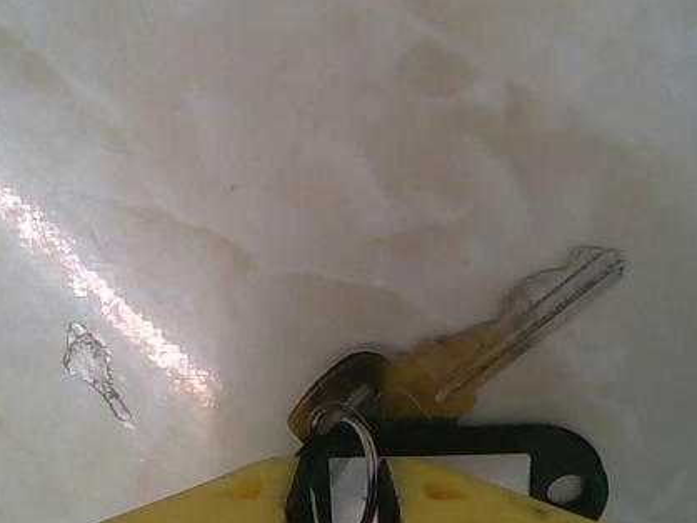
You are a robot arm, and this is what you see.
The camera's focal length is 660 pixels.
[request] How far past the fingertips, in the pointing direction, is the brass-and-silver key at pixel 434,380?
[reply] approx. 1.0 cm
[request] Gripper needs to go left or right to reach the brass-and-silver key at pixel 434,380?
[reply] right
